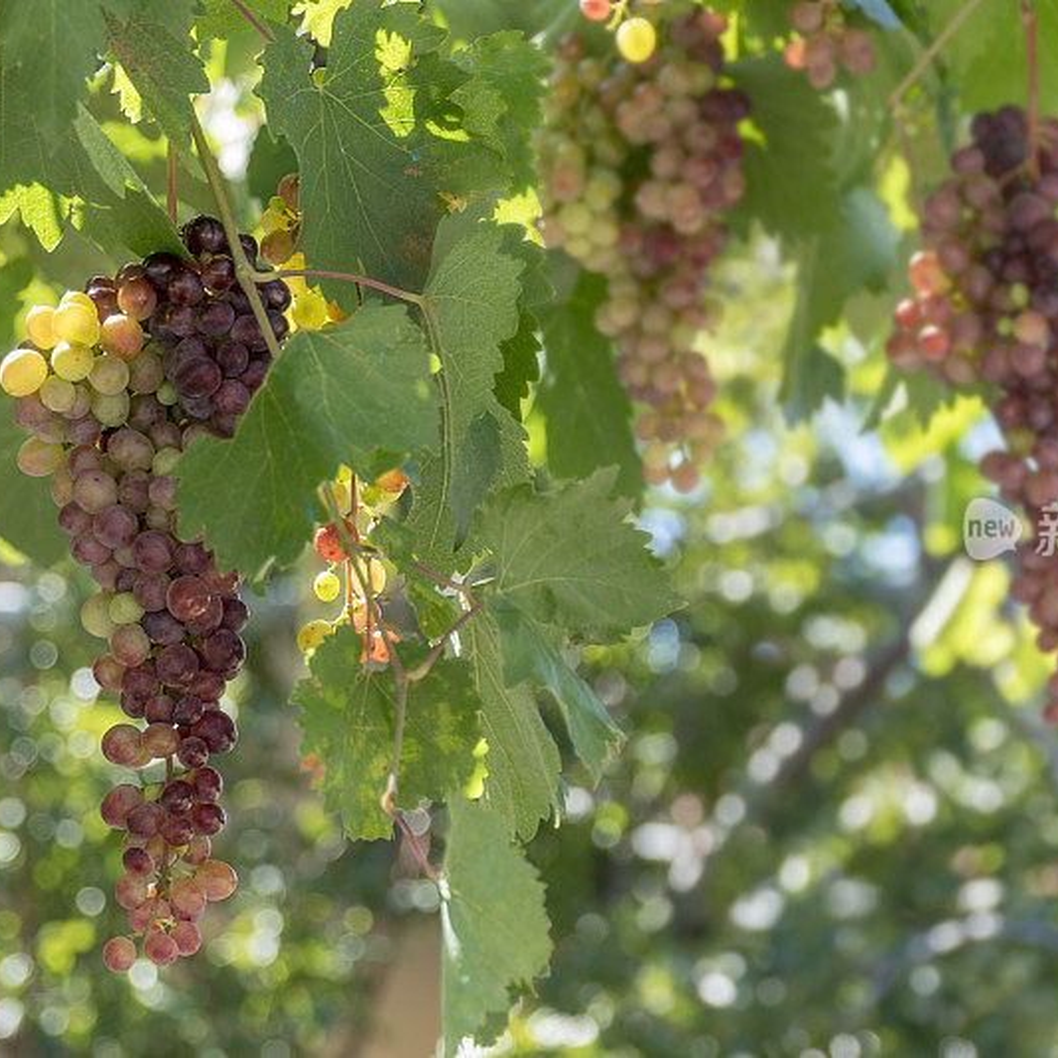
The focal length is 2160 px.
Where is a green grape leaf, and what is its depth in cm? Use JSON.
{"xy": [308, 435], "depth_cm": 75.7}
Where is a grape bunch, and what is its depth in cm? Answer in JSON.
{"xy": [135, 550], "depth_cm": 78.5}
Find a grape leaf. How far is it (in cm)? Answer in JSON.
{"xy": [467, 380], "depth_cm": 83.5}
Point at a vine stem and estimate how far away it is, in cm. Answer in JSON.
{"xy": [233, 237], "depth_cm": 81.1}
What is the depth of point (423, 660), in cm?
83.7
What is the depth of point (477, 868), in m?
0.783
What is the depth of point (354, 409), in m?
0.759
